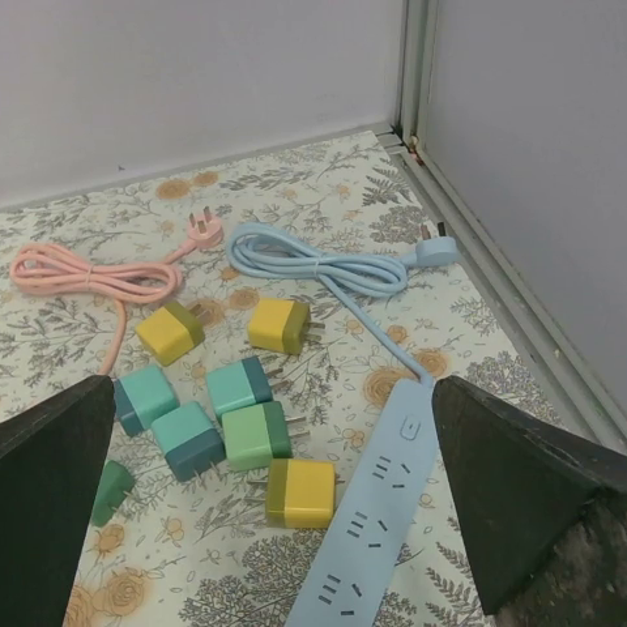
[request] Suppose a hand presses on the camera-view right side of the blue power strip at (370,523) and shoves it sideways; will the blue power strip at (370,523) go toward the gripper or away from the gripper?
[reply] Toward the gripper.
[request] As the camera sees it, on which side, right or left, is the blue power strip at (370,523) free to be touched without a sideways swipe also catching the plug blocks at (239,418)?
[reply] Right.
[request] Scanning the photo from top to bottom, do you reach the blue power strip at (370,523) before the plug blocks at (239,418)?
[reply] No.
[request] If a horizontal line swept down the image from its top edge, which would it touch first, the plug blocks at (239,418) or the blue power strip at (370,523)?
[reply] The plug blocks.
